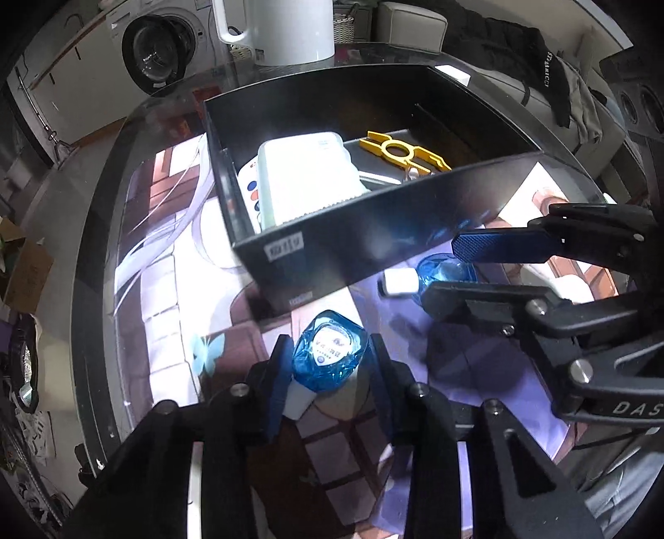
For the log: distance between the surface at 338,233 and the surface at 397,321 in millimeters? -> 68 mm.
the depth at the surface at 397,321 in millimeters? -> 133 mm.
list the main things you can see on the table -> black box, white case, yellow tool, blue bottles, white mug, white cords
Depth to the black box at pixel 374,245, please. (in millimeters) -> 109 mm.
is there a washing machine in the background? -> yes, upper left
I'd like to know the distance between the white case at pixel 307,178 and the black box at pixel 374,245. (in millimeters) -> 47 mm.
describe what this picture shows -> A wrist-camera view of black gripper jaws around a shiny blue item on a glossy printed tabletop, with an open black box holding a white case and a yellow tool, a second gripper at the right, and a room with a washer and sofa behind.
